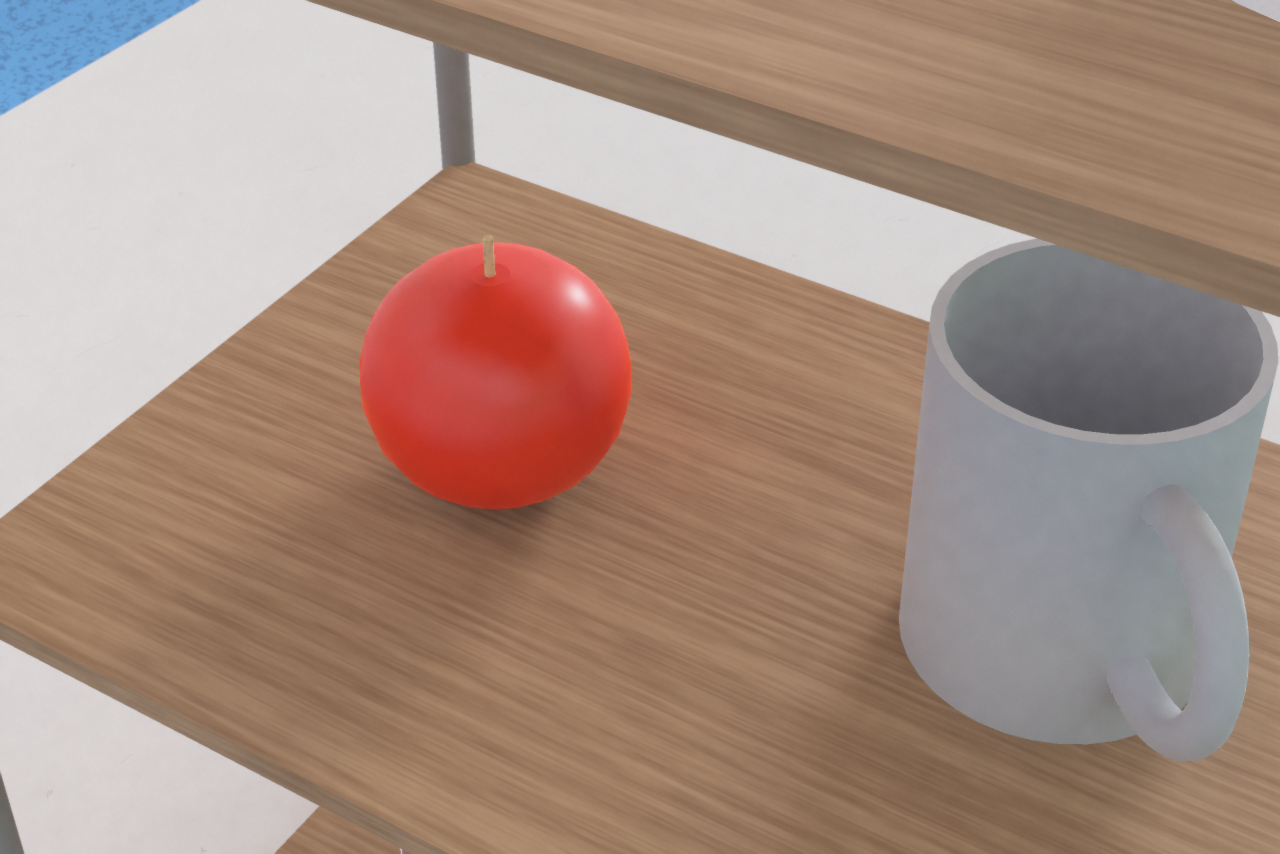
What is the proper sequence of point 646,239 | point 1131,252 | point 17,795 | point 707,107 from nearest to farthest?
point 1131,252, point 707,107, point 646,239, point 17,795

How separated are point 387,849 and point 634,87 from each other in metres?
0.447

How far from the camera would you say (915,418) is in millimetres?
550

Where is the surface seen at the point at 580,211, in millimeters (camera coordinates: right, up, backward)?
(-17, 63, -624)

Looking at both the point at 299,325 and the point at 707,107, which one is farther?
the point at 299,325

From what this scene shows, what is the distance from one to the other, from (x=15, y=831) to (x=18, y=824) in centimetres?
15.9

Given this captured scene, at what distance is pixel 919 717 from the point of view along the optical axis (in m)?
0.471

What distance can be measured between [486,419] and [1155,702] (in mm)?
159

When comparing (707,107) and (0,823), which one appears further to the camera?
(0,823)

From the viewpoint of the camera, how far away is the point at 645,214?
3.250 ft

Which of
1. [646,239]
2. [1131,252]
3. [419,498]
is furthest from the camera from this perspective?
[646,239]

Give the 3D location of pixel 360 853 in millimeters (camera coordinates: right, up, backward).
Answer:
(-91, -139, -695)

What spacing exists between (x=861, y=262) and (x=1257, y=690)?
503 mm

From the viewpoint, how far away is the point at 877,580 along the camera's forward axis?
19.84 inches

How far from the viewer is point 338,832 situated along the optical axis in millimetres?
702

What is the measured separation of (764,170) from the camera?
1.019 metres

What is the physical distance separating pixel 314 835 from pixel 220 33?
0.554 m

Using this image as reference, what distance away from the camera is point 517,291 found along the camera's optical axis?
0.493 metres

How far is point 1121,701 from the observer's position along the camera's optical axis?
44.6 cm

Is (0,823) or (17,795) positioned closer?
(0,823)

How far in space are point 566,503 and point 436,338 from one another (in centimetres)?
6.2

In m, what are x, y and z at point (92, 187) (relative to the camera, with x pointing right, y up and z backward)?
(-0.259, 0.113, -1.010)

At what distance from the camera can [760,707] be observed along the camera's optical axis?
473 mm
